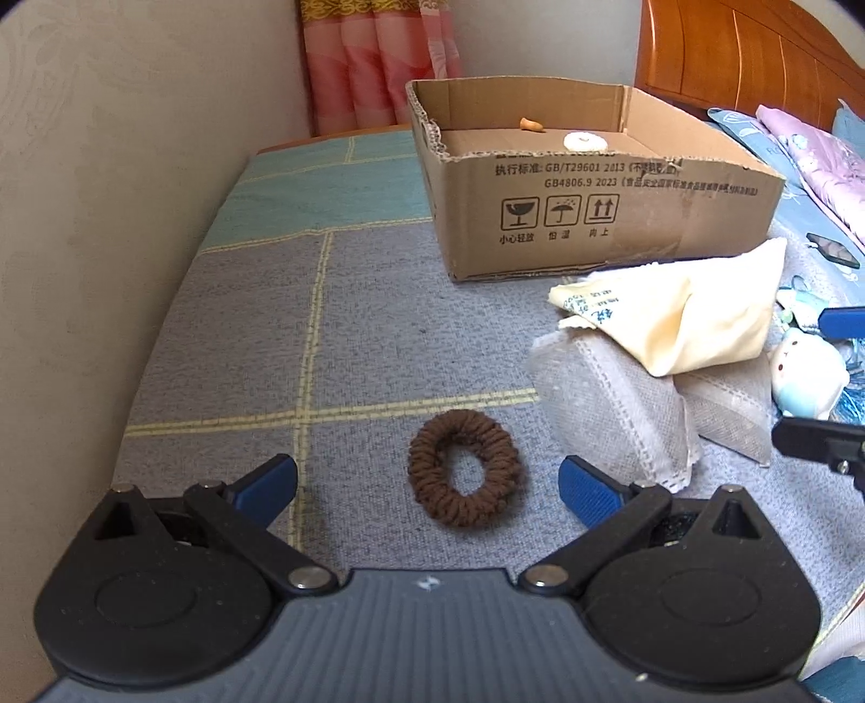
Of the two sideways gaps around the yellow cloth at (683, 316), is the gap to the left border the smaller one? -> no
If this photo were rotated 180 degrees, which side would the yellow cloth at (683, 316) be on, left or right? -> left
